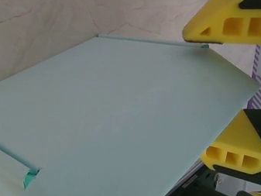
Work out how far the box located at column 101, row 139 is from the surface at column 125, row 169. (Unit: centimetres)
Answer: 2.0 centimetres
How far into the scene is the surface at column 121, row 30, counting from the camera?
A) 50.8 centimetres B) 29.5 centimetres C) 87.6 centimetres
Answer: B
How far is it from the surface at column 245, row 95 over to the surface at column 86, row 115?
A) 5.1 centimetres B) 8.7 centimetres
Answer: B
